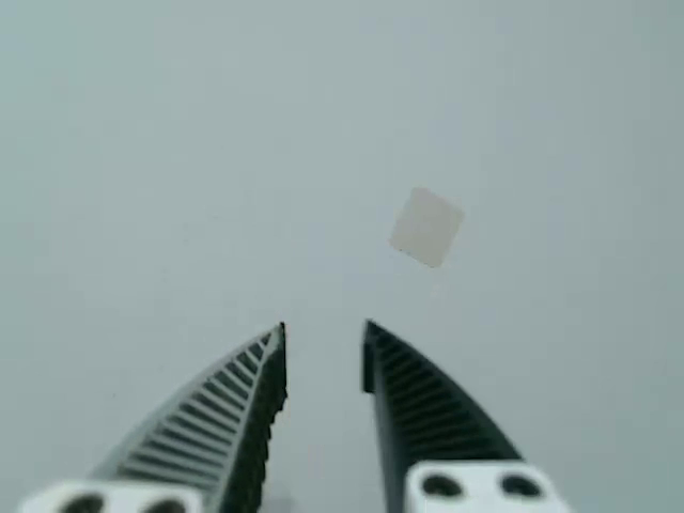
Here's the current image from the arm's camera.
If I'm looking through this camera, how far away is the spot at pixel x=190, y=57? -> 0.322m
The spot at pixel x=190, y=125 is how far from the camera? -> 0.330m
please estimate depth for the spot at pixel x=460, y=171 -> 0.363m
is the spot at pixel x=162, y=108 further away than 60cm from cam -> No
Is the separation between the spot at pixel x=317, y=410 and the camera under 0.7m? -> Yes
